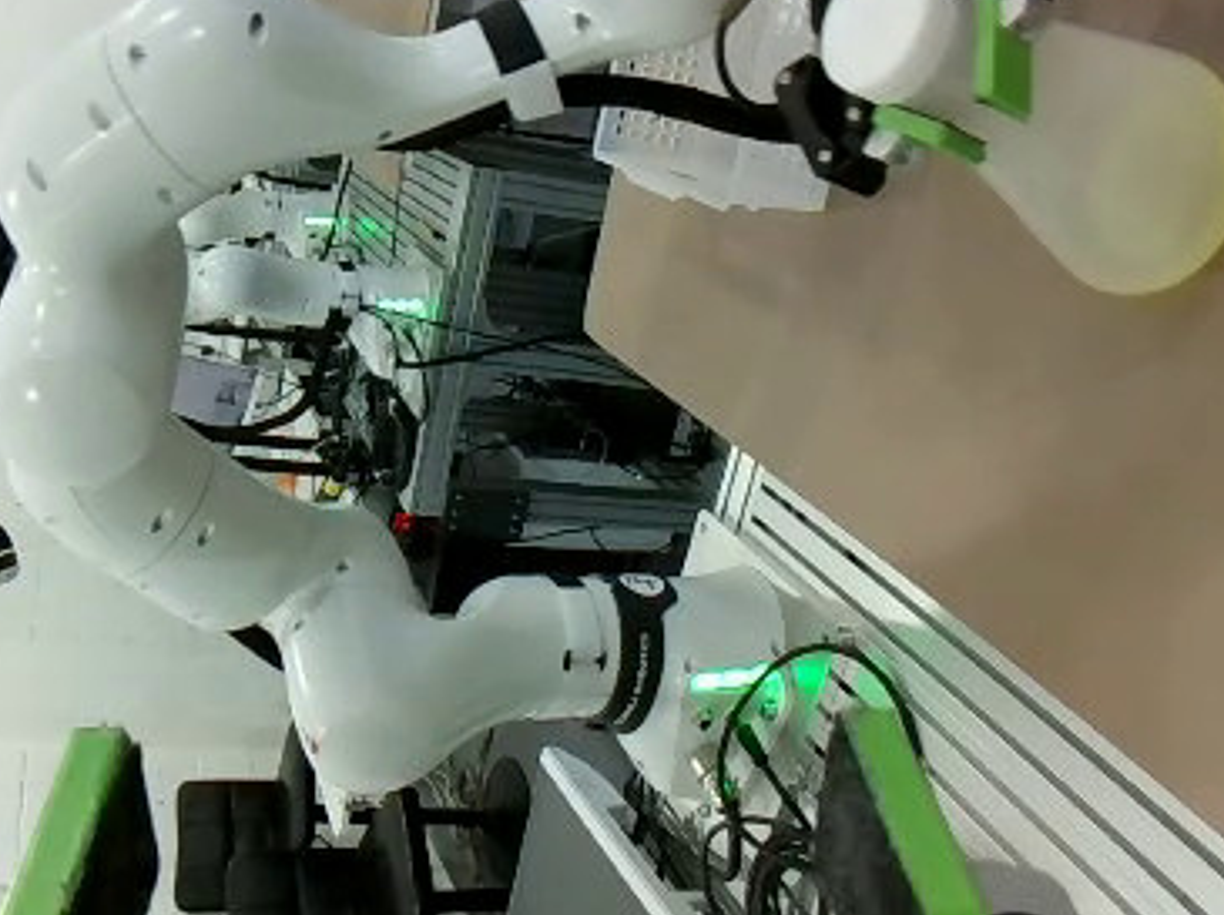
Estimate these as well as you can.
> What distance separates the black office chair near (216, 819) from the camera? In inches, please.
122.9 in
